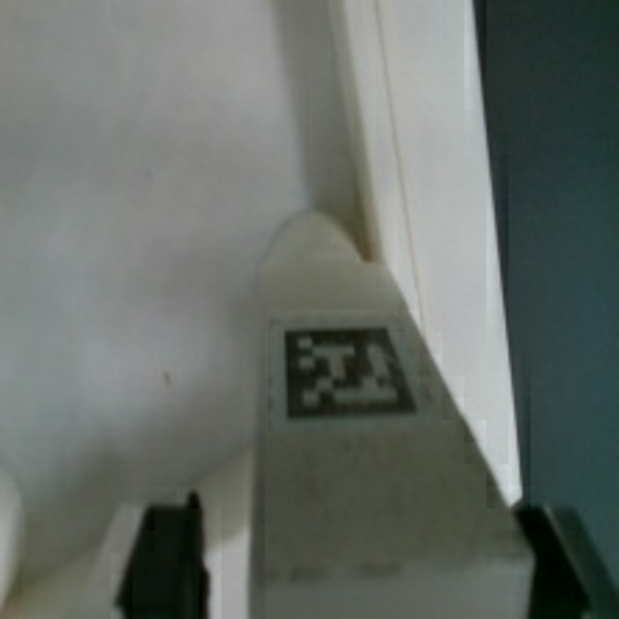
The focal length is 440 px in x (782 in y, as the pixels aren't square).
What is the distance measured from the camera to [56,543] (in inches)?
5.47

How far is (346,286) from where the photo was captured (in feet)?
0.32

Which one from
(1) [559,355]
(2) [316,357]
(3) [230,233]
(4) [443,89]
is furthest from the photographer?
(1) [559,355]

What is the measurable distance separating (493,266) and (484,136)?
0.061 feet

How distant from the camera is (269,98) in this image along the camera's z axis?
0.399 ft

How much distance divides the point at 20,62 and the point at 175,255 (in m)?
0.05

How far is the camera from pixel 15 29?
0.11 meters

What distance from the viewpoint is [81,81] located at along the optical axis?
0.12 metres

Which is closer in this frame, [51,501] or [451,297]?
[451,297]

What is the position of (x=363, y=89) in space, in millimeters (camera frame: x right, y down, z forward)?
(11, -27, 99)

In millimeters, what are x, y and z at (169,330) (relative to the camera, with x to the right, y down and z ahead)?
(-43, 4, 131)

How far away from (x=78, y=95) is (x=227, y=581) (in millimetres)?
84

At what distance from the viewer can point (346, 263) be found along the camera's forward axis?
0.346 feet

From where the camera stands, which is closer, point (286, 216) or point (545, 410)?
point (286, 216)

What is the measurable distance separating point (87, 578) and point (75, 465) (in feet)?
0.06

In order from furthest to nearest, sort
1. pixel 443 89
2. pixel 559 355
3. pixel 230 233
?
pixel 559 355
pixel 230 233
pixel 443 89

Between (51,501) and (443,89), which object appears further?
(51,501)

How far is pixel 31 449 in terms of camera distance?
0.436 ft

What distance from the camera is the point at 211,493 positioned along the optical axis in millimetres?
133

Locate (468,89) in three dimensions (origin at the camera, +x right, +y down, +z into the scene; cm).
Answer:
(3.6, -2.8, 10.1)

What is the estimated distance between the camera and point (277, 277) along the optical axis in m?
0.10

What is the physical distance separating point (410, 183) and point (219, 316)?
0.06 meters

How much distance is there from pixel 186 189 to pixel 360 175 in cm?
4.9
